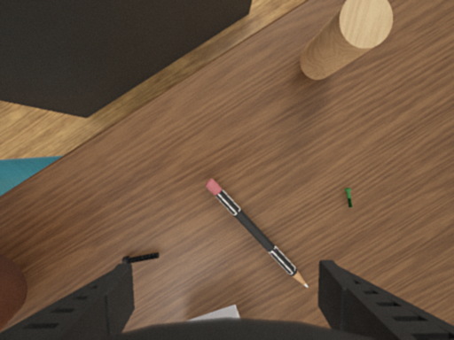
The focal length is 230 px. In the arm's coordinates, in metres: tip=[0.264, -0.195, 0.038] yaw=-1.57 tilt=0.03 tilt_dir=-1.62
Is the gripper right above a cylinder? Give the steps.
Cylinder: pixel (347, 36)
Going straight down, the gripper lands at: (221, 206)
Offset right in the picture ≈ 0.069 m
Offset up in the picture ≈ 0.109 m
Picture right, in the arm's axes = (cos(yaw), sin(yaw)) = (cos(-1.57), sin(-1.57)) = (0.001, -1.000)
Picture up, in the arm's axes = (-sin(yaw), cos(yaw)) = (1.000, 0.001)
Move = offset right × picture right + offset up × picture up = 0.069 × (0.001, -1.000) + 0.109 × (1.000, 0.001) = (0.109, -0.069) m
Goal = tip + move = (0.264, -0.195) + (0.109, -0.069) = (0.373, -0.264) m
Length of the move = √(0.109² + (-0.069)²) = 0.129 m
Lined up (within 0.02 m)? 0.129 ≥ 0.02, so no
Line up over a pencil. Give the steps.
Pencil: pixel (254, 230)
Going straight down, the gripper lands at: (221, 206)
Offset right in the picture ≈ 0.026 m
Offset up in the picture ≈ -0.018 m
Picture right, in the arm's axes = (cos(yaw), sin(yaw)) = (cos(-1.57), sin(-1.57)) = (0.001, -1.000)
Picture up, in the arm's axes = (-sin(yaw), cos(yaw)) = (1.000, 0.001)
Move = offset right × picture right + offset up × picture up = 0.026 × (0.001, -1.000) + (-0.018) × (1.000, 0.001) = (-0.018, -0.026) m
Goal = tip + move = (0.264, -0.195) + (-0.018, -0.026) = (0.246, -0.221) m
Length of the move = √((-0.018)² + (-0.026)²) = 0.032 m
Lined up to begin with (within 0.02 m)? 0.032 ≥ 0.02, so no
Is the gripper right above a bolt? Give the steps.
Bolt: pixel (139, 258)
Going straight down, the gripper lands at: (221, 206)
Offset right in the picture ≈ -0.069 m
Offset up in the picture ≈ -0.040 m
Picture right, in the arm's axes = (cos(yaw), sin(yaw)) = (cos(-1.57), sin(-1.57)) = (0.001, -1.000)
Picture up, in the arm's axes = (-sin(yaw), cos(yaw)) = (1.000, 0.001)
Move = offset right × picture right + offset up × picture up = -0.069 × (0.001, -1.000) + (-0.040) × (1.000, 0.001) = (-0.040, 0.069) m
Goal = tip + move = (0.264, -0.195) + (-0.040, 0.069) = (0.224, -0.126) m
Length of the move = √((-0.040)² + 0.069²) = 0.080 m
Lined up (within 0.02 m)? 0.080 ≥ 0.02, so no
